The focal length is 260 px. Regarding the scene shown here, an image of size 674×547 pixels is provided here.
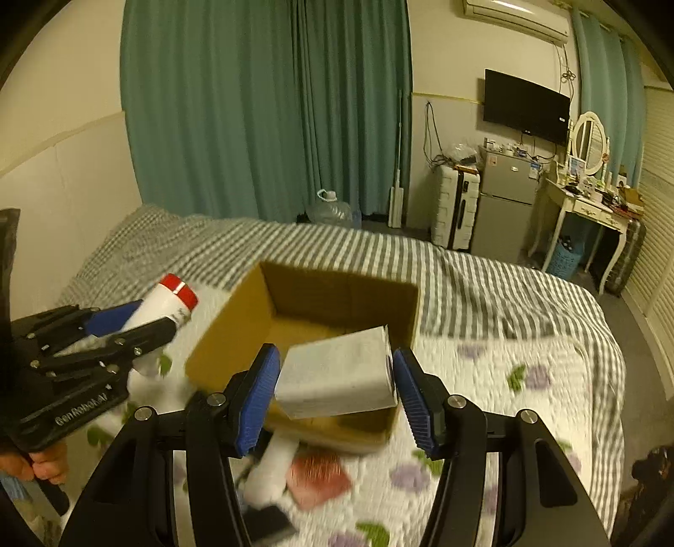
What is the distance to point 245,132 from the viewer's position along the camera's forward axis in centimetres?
138.4

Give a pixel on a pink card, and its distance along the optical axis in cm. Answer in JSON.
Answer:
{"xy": [320, 476], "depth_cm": 23.3}

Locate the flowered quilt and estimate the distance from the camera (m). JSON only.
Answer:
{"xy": [541, 378], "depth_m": 0.265}

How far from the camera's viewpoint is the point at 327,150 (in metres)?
2.100

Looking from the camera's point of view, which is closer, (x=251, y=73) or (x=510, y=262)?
(x=251, y=73)

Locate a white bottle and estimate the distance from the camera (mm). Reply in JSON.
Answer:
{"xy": [270, 471], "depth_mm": 223}

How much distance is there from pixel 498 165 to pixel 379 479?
1757 millimetres

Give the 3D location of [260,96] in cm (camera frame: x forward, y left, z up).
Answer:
(135.9, 51.0, 124.2)

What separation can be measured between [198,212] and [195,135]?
42.9cm

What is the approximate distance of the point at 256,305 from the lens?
353 millimetres

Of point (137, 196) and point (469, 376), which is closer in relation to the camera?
point (469, 376)

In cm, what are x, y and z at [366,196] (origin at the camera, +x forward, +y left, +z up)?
(221.6, -27.0, 75.9)

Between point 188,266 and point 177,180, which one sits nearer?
point 188,266

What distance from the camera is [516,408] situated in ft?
0.830

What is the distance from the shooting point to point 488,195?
56.41 inches

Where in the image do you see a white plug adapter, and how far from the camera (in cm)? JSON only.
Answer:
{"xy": [337, 375], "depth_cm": 10.0}

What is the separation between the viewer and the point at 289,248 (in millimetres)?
545

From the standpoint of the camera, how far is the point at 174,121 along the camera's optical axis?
0.885m

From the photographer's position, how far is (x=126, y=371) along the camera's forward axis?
0.100 meters

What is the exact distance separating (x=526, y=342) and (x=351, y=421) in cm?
28.0

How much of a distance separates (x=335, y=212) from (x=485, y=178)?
40.57 inches
